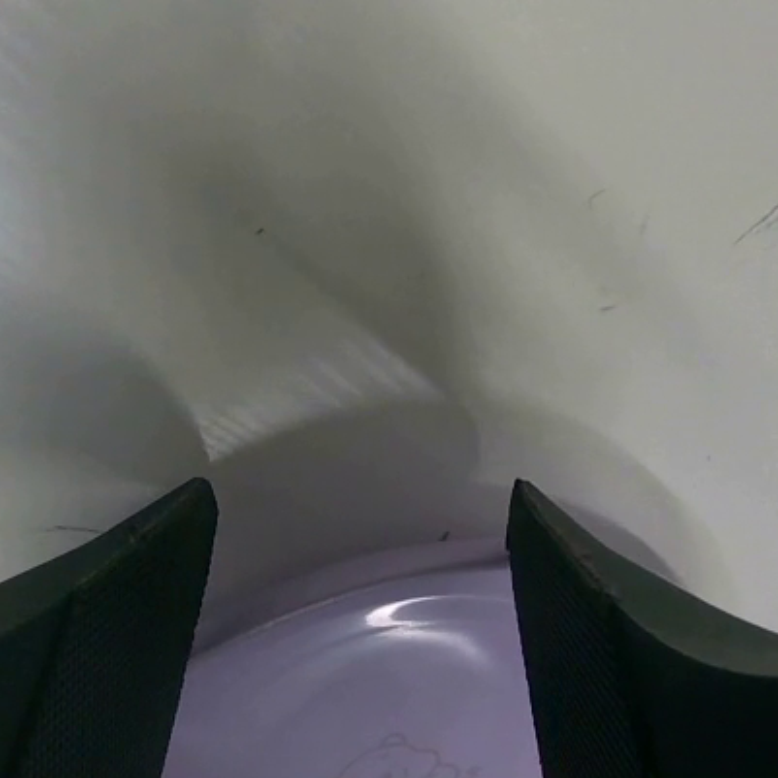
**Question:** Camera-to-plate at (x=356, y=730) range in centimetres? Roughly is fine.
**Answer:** 19

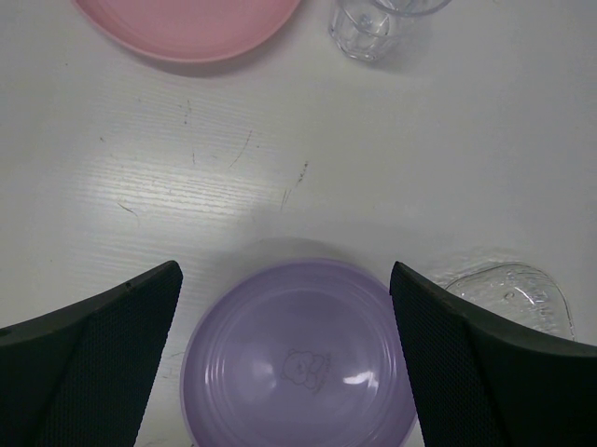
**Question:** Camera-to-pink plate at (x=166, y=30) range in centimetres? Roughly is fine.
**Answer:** 29

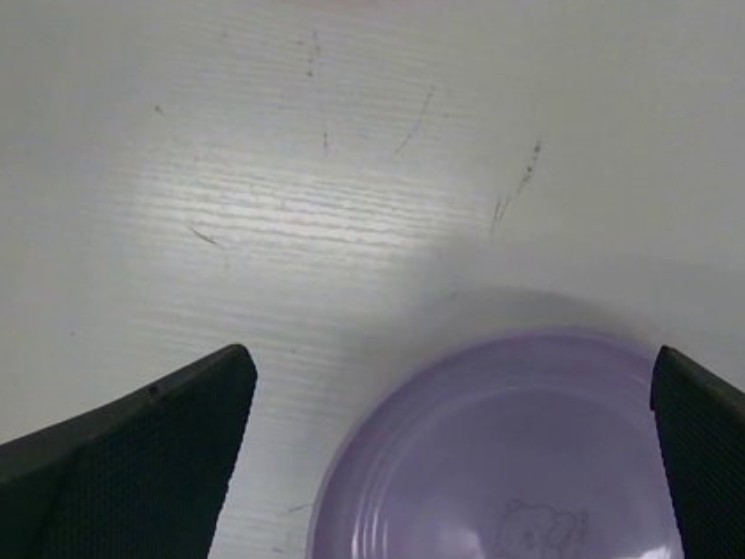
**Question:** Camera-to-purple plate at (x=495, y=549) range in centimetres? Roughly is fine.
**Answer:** 31

